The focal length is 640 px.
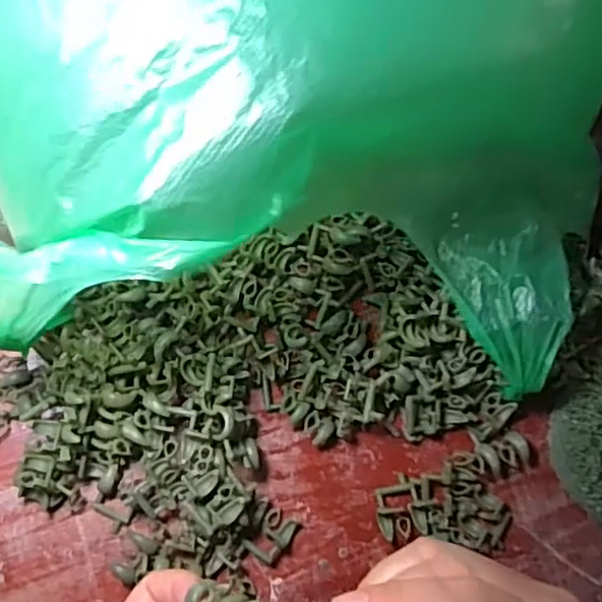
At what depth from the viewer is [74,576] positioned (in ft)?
1.074

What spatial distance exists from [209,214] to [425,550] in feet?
0.523

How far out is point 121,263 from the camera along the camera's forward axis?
0.223m

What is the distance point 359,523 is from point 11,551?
194 mm

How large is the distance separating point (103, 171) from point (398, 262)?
0.660ft

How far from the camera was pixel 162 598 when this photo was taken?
0.945 feet

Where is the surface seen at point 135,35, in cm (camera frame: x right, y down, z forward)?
(-5.5, -8.7, 21.1)

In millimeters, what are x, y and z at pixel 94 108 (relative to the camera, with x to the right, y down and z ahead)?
(-73, -67, 219)

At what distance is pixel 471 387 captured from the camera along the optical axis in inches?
15.27

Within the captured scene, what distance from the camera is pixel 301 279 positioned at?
0.383m

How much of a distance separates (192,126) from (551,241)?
0.779 ft

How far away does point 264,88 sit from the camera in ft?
0.682

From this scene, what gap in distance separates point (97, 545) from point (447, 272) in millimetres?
238

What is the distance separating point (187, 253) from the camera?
0.225 metres

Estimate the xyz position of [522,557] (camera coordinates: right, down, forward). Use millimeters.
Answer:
(122, 146, 379)

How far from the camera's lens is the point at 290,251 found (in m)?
0.378

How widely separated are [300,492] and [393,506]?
52 millimetres

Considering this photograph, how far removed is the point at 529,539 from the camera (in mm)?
382
